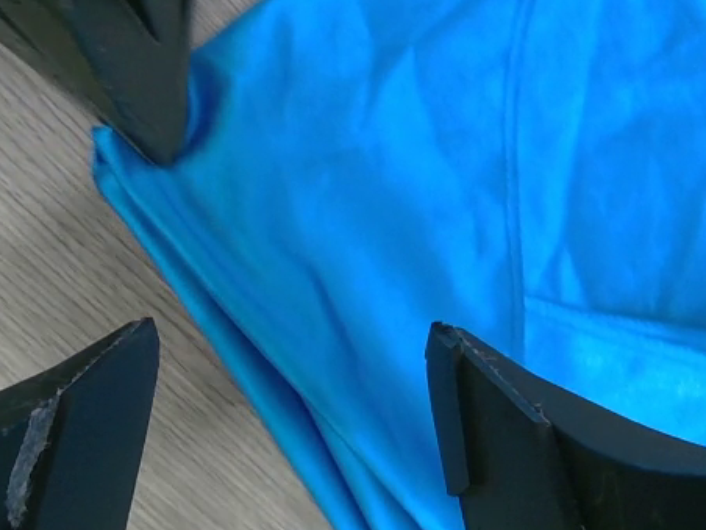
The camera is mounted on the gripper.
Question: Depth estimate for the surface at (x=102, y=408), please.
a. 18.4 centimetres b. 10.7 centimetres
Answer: b

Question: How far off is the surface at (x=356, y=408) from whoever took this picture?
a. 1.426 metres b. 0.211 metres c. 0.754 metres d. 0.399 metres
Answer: b

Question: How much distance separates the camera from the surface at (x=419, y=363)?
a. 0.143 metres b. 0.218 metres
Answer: b

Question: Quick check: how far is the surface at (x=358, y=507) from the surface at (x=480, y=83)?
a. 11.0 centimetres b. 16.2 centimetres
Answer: b

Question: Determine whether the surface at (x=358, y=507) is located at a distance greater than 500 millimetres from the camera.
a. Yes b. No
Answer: b

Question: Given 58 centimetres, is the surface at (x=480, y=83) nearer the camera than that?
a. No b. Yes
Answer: b

